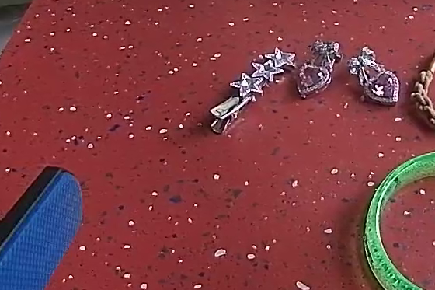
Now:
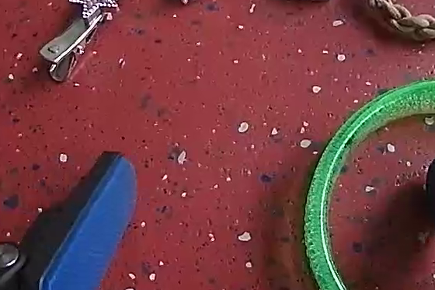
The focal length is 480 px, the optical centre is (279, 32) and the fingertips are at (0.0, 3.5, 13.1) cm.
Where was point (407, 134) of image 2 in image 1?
[433, 185]
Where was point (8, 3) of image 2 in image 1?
[179, 80]
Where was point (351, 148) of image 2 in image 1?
[398, 188]
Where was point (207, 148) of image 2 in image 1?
[311, 180]
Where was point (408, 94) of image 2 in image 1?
out of view
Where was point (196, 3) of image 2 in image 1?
[311, 98]
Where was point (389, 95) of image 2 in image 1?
[424, 158]
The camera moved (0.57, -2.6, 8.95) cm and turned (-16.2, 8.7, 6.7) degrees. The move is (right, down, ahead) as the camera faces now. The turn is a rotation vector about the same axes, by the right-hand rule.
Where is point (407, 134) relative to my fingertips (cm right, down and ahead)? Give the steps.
Match in image 1: (433, 185)
Lens distortion: too large to triangulate
Depth ≈ 12.9 cm
Right of the camera ≈ 3.6 cm
Down from the camera ≈ 2.9 cm
Offset = (right, down, depth) − fingertips = (3.6, 2.9, 12.9) − (0.0, 3.5, 13.1) = (3.6, -0.6, -0.2) cm
Would the fingertips close on that exact spot? maybe
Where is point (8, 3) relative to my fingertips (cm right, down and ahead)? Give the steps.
Match in image 1: (179, 80)
Lens distortion: too large to triangulate
Depth ≈ 15.6 cm
Right of the camera ≈ -9.9 cm
Down from the camera ≈ -1.1 cm
Offset = (right, down, depth) − fingertips = (-9.9, -1.1, 15.6) − (0.0, 3.5, 13.1) = (-9.9, -4.6, 2.5) cm
Would the fingertips close on that exact spot? no
